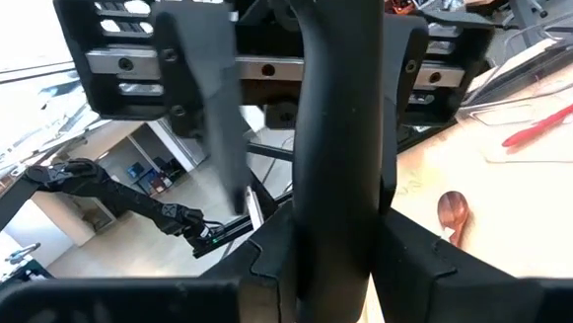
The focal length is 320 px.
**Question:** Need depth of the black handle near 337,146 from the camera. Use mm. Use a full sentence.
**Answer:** Along the camera's viewing axis, the black handle near 337,146 is 78 millimeters out.

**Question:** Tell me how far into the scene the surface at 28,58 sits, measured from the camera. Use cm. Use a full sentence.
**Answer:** The range from the camera to the surface at 28,58 is 308.6 centimeters.

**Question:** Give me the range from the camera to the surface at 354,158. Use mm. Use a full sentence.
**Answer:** From where the picture was taken, the surface at 354,158 is about 79 millimeters away.

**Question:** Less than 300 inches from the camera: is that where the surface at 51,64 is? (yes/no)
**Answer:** Yes.

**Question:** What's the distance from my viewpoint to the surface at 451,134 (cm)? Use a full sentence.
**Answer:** In this image, the depth of the surface at 451,134 is roughly 62.8 centimeters.

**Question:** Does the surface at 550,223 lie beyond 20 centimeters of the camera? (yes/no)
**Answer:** Yes.

